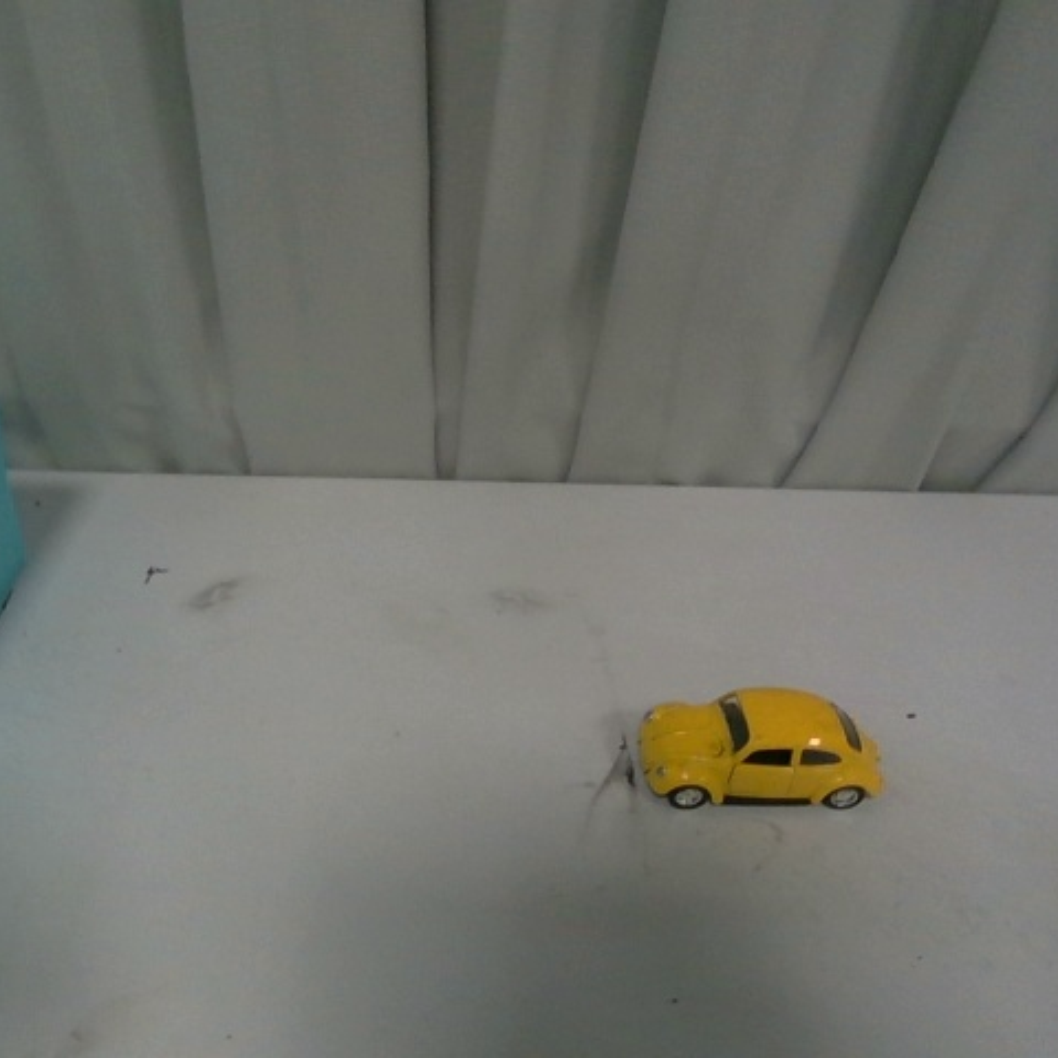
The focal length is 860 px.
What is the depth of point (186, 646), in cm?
47.5
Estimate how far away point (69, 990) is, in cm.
33.2
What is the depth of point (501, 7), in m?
0.412
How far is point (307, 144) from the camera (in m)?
0.429
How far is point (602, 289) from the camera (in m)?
0.496
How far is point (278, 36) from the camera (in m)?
0.400
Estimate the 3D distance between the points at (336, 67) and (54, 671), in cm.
33.4
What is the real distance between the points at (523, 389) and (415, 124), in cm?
17.0
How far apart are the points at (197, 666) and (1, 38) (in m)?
0.323
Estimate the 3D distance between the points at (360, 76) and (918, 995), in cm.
45.9
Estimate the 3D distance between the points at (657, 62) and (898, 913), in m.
0.393
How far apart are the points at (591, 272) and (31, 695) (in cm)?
37.7
